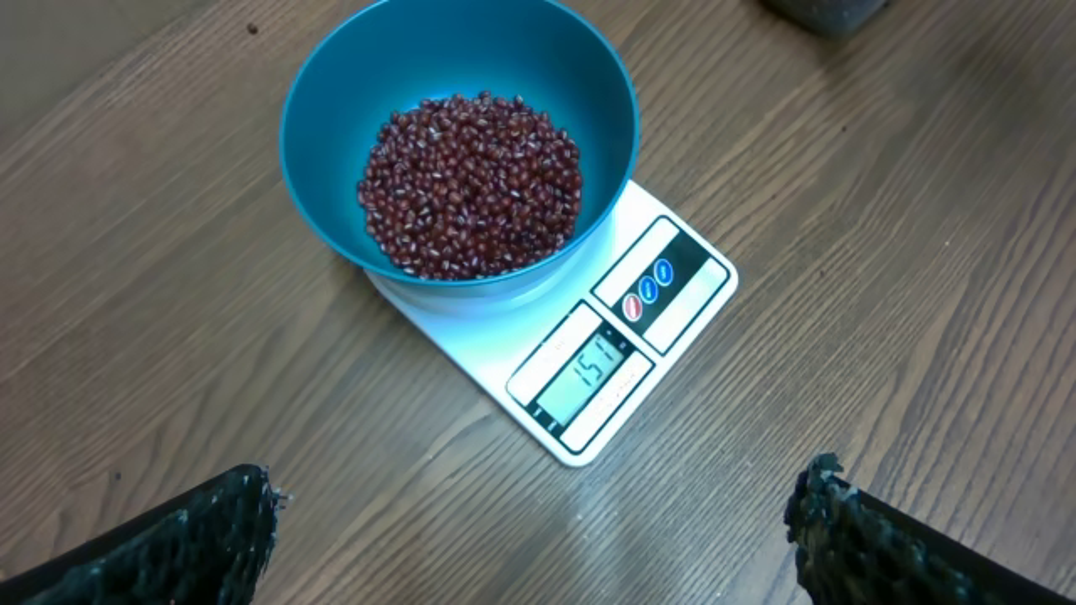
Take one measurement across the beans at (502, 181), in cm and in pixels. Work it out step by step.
Actual span ≈ 12.3 cm
Edges: (359, 198), (581, 173)
Apparent span = √((581 − 359)² + (198 − 173)²) = 223 px
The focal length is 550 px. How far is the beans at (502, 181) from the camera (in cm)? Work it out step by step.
Depth = focal length × actual span ÷ apparent span = 550 × 12.3 ÷ 223 = 30.3 cm
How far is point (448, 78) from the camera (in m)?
0.318
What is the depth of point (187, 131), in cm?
37.4
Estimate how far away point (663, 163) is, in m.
0.363
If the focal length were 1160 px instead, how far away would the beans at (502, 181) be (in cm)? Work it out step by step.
Depth = focal length × actual span ÷ apparent span = 1160 × 12.3 ÷ 223 = 64.0 cm
